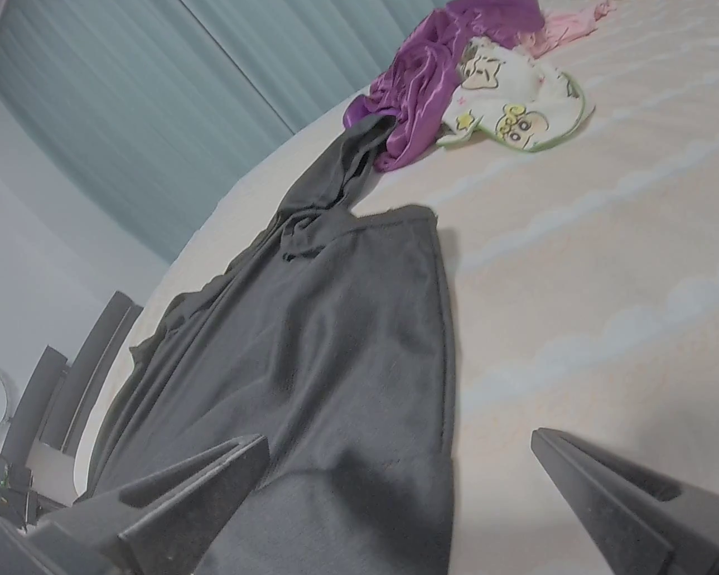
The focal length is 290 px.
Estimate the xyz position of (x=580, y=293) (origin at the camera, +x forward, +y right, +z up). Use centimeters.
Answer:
(10.2, 9.3, -0.2)

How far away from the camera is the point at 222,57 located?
4.047 feet

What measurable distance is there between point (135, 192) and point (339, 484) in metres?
2.530

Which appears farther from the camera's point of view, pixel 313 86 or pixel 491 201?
pixel 313 86

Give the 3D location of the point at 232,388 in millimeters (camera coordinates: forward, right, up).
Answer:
(205, -97, -75)

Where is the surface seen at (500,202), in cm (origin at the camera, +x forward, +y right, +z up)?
(16.7, 8.9, 5.4)

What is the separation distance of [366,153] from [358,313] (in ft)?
0.646

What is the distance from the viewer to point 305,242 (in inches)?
10.79

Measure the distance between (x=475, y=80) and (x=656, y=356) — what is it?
24.4 centimetres

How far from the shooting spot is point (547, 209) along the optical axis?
0.459ft

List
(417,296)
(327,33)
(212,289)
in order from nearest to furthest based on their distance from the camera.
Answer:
1. (417,296)
2. (212,289)
3. (327,33)

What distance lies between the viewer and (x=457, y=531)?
78 mm

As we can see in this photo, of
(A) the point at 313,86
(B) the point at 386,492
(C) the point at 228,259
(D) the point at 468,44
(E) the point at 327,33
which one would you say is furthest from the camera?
(A) the point at 313,86

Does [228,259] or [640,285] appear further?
[228,259]

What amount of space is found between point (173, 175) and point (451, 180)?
2.155 meters

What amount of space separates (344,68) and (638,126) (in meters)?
1.568

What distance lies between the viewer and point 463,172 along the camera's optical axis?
21.3 centimetres

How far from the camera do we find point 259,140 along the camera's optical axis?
1582 millimetres

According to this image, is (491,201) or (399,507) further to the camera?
(491,201)

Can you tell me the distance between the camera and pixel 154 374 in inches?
13.78

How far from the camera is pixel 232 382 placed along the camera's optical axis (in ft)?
0.680

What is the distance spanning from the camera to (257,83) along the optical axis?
1346 mm

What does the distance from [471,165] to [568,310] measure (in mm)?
154
